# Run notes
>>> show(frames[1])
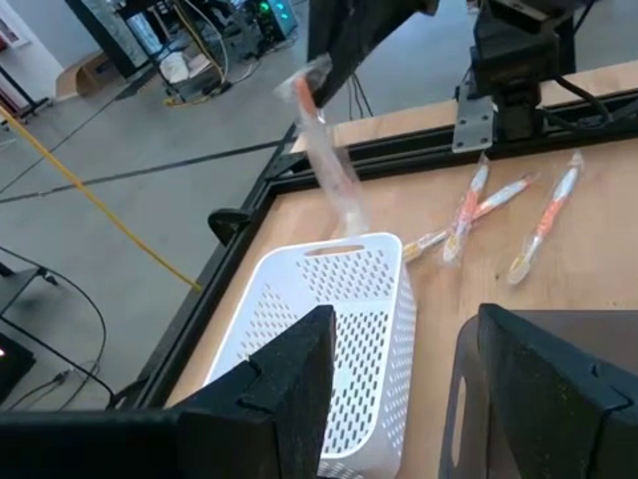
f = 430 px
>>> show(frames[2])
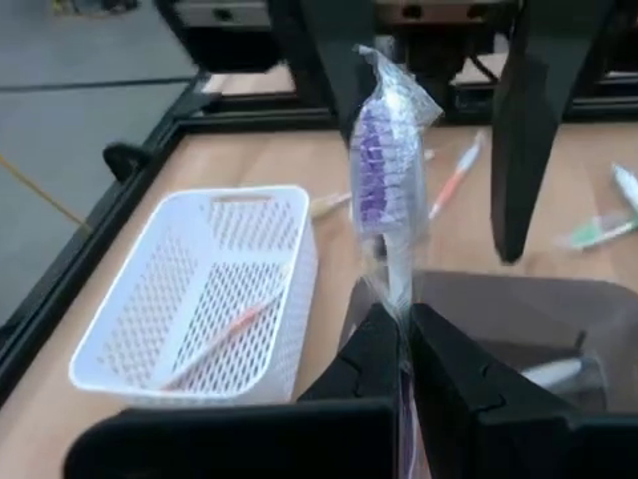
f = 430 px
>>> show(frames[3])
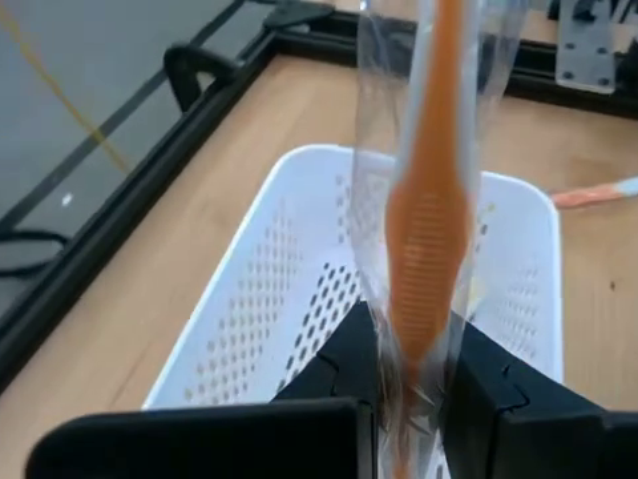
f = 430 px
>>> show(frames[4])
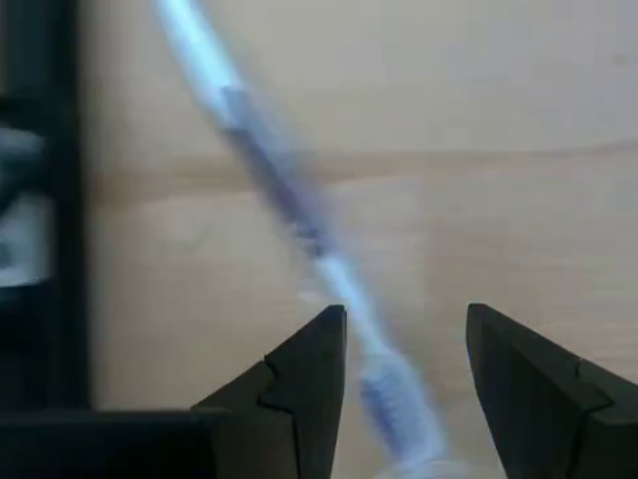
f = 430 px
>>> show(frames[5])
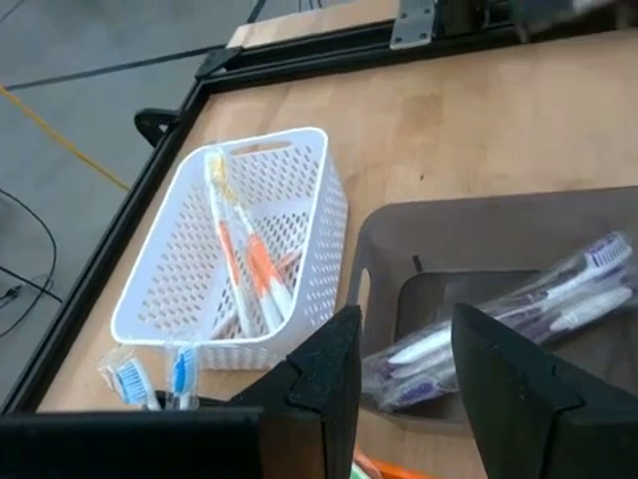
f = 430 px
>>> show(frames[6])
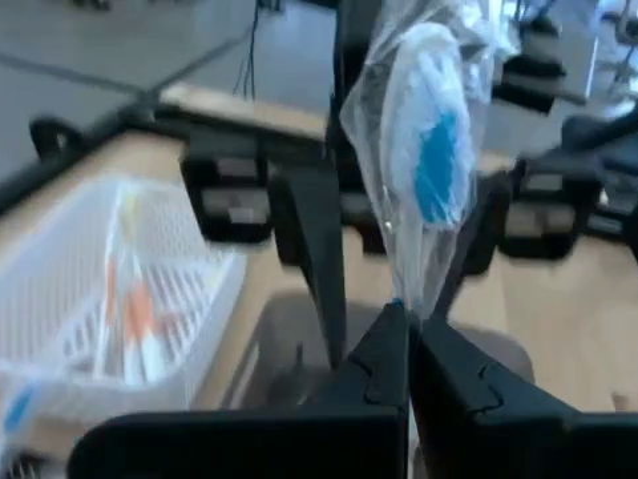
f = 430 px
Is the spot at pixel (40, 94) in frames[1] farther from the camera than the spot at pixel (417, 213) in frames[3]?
yes

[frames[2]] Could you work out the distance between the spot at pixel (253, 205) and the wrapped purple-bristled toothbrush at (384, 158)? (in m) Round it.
0.3

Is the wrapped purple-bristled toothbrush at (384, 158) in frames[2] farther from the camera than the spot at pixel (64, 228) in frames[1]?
no

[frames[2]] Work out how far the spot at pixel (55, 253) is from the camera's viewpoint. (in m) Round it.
1.9

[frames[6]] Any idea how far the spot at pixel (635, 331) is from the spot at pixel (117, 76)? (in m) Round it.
2.9

